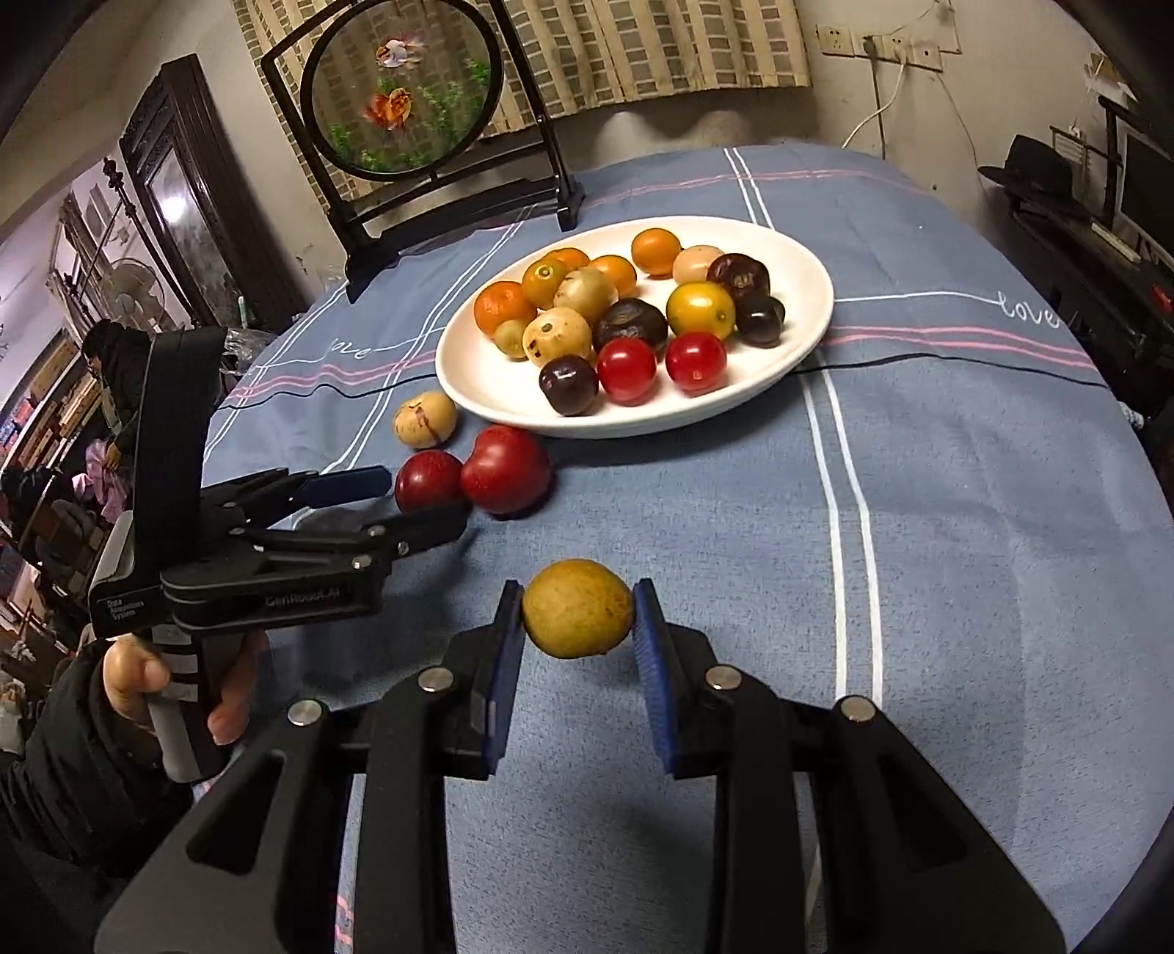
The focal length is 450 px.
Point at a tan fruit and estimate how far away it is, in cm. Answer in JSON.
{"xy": [577, 607], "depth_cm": 10.6}
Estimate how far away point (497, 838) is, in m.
0.120
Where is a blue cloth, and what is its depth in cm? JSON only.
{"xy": [947, 541], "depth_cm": 13.3}
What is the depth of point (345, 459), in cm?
30.0
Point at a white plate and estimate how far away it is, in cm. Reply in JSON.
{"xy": [491, 385], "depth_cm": 27.2}
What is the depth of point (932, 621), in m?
0.119
